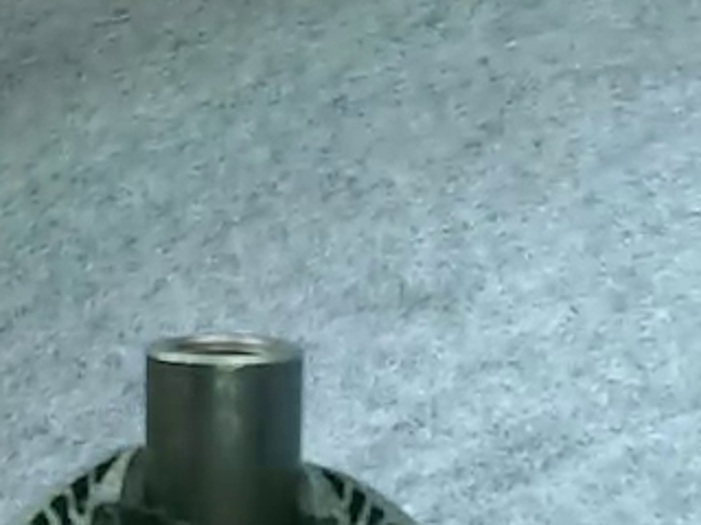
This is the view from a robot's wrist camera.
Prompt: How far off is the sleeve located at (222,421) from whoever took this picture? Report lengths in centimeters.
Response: Roughly 10.8 centimeters

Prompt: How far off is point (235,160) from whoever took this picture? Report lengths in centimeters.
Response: Roughly 30.4 centimeters

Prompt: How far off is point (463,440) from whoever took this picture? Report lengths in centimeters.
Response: Roughly 21.8 centimeters

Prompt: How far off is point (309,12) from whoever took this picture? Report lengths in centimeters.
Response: Roughly 34.8 centimeters

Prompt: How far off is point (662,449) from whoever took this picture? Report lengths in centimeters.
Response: Roughly 20.6 centimeters

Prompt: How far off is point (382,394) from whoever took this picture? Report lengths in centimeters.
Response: Roughly 23.2 centimeters

